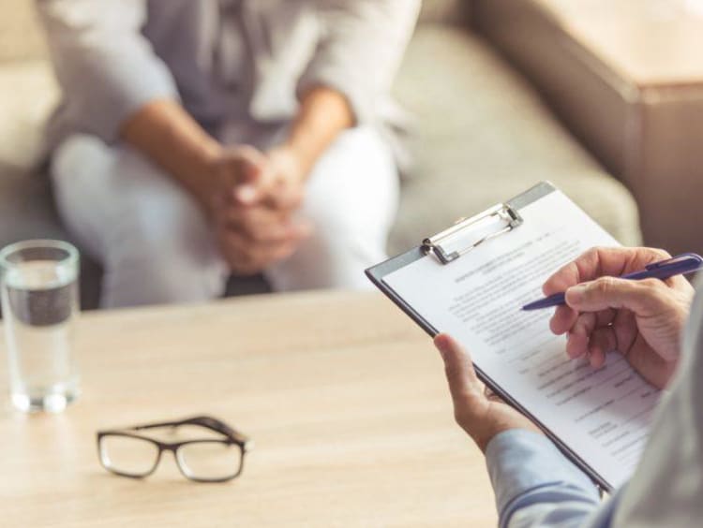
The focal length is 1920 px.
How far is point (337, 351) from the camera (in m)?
2.118
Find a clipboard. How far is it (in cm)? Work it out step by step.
Position in the image: (447, 257)
Edges: (450, 227), (607, 491)
Apparent size = √((607 - 450)² + (491 - 227)²) = 307 px
Real size ≈ 27.4 cm
Distance from the camera = focal length × real size / apparent size = 1920 × 27.4 / 307 = 171.4 cm
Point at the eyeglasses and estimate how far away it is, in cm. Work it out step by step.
Position in the image: (186, 453)
Edges: (97, 449), (249, 449)
Apparent size = 249 - 97 = 152 px
Real size ≈ 15.2 cm
Distance from the camera = focal length × real size / apparent size = 1920 × 15.2 / 152 = 192.0 cm
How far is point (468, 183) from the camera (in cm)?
280.9
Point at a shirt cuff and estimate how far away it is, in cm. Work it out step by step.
Position in the image: (530, 469)
Edges: (486, 459), (594, 485)
Apparent size = √((594 - 486)² + (485 - 459)²) = 111 px
Real size ≈ 8.9 cm
Distance from the camera = focal length × real size / apparent size = 1920 × 8.9 / 111 = 153.9 cm
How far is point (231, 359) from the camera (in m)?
2.110
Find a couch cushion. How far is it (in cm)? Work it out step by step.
Position in the image: (487, 140)
Edges: (397, 80), (637, 242)
Apparent size = √((637 - 397)² + (242 - 80)²) = 290 px
Real size ≈ 44.3 cm
Distance from the camera = focal length × real size / apparent size = 1920 × 44.3 / 290 = 293.3 cm
